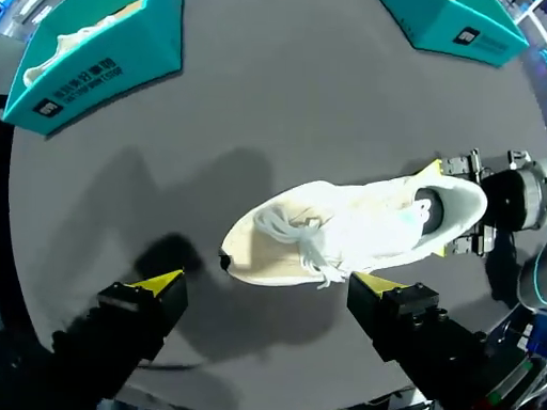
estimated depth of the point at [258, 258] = 21.7 centimeters
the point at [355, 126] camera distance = 27.7 centimeters
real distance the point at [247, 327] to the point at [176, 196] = 19.7 centimeters
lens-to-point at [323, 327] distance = 27.0 centimeters
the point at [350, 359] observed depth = 26.8 centimeters
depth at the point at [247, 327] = 27.1 centimeters
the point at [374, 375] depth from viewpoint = 26.6 centimeters
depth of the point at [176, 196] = 27.7 centimeters
